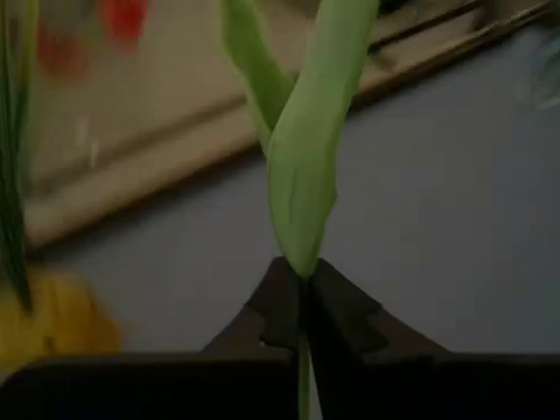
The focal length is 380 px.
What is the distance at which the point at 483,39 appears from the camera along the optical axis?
553 millimetres

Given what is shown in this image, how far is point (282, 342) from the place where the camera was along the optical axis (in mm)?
61

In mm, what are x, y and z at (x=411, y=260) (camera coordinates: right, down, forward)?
(121, 47, 350)

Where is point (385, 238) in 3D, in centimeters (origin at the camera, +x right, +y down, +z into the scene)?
(10.1, 2.7, 36.4)

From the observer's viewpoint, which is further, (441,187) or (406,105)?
(406,105)

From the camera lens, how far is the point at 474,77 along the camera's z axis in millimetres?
513

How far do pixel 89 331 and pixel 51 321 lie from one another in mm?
33

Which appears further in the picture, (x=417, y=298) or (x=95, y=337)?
(x=417, y=298)

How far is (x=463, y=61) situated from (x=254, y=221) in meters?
0.39

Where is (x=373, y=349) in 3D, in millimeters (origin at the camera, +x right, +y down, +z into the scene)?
(15, 22, 59)

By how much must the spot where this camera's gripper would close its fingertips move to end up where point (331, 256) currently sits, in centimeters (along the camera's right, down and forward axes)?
(4.1, 2.3, 24.3)

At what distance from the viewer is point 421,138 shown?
44.5cm

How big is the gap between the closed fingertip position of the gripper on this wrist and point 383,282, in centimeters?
24.6

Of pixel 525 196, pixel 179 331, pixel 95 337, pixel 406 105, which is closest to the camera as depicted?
pixel 95 337

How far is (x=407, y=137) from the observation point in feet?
1.46

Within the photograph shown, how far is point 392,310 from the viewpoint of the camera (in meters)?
0.32

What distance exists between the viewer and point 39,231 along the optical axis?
352 mm

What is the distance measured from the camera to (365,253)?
0.35m

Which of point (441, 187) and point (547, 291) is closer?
point (547, 291)

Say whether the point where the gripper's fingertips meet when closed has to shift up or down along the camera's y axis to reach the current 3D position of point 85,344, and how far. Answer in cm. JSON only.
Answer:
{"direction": "down", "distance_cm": 7.6}

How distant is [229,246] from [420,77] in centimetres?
35.6

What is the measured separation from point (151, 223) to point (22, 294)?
0.495 feet

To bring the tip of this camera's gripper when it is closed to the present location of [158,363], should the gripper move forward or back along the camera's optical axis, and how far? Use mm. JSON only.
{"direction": "back", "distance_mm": 75}

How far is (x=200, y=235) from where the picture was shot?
366mm

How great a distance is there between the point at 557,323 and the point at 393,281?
0.13 meters

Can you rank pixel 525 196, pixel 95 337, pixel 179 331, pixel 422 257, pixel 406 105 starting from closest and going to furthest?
pixel 95 337
pixel 179 331
pixel 422 257
pixel 525 196
pixel 406 105

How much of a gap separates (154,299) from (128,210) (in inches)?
4.17
